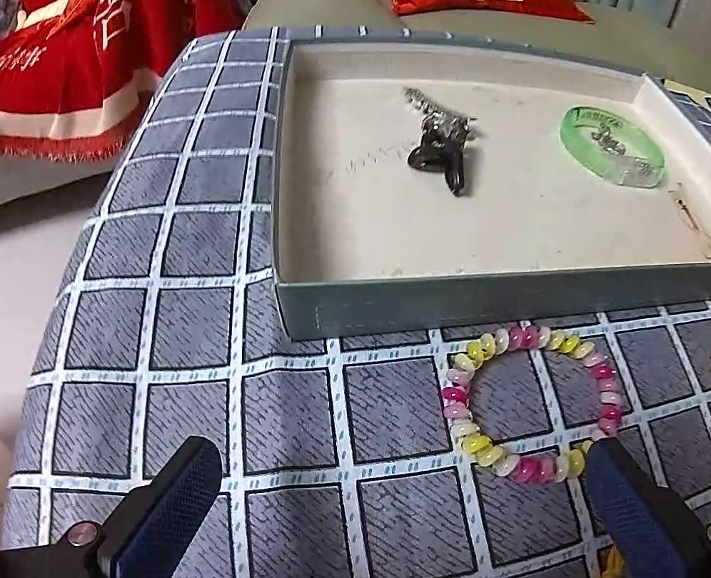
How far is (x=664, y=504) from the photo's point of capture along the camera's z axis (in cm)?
6.6

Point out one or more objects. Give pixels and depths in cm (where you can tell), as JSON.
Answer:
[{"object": "tray", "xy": [541, 297], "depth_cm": 15.9}, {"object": "beaded bracelet", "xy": [530, 401]}]

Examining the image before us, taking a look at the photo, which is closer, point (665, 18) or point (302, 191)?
point (302, 191)

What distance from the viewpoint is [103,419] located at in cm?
14.5

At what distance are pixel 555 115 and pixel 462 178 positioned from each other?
0.414ft

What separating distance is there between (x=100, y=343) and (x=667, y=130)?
0.40 metres

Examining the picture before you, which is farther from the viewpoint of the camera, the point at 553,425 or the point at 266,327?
the point at 266,327

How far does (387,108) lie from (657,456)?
24.2 centimetres

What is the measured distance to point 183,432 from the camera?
0.15 m

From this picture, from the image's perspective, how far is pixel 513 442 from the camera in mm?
143

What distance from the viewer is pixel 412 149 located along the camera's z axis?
23.6 cm

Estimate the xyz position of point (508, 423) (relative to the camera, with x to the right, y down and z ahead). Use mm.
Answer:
(55, 49, 147)

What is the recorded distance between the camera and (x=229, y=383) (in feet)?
0.52

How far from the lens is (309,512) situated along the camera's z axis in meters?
0.13

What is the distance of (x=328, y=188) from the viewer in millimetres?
215

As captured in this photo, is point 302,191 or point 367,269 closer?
point 367,269

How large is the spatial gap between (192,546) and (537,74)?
35.8 cm

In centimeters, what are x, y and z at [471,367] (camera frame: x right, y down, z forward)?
(4.1, 2.8, 15.2)
